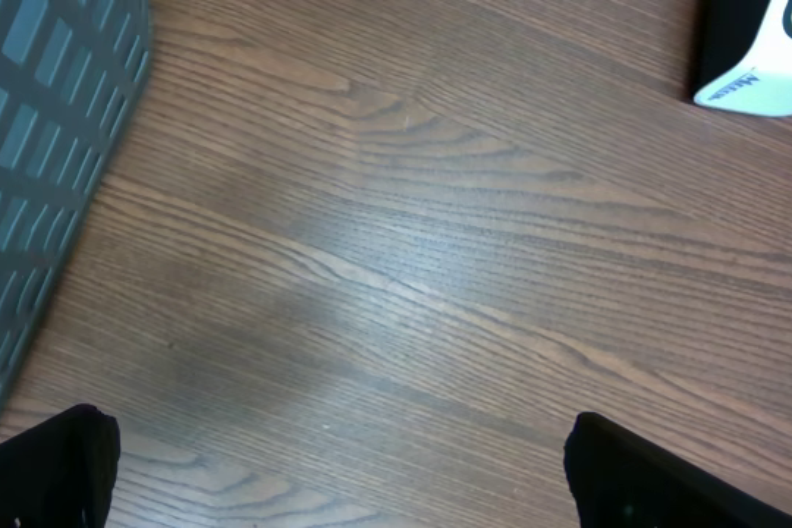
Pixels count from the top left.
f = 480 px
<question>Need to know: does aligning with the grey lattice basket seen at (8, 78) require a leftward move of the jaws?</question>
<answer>Yes</answer>
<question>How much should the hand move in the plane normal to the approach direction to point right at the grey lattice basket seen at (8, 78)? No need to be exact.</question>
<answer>It's 12 centimeters left and 6 centimeters up.</answer>
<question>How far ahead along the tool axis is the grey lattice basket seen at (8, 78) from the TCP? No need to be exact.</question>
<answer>11 centimeters or so.</answer>
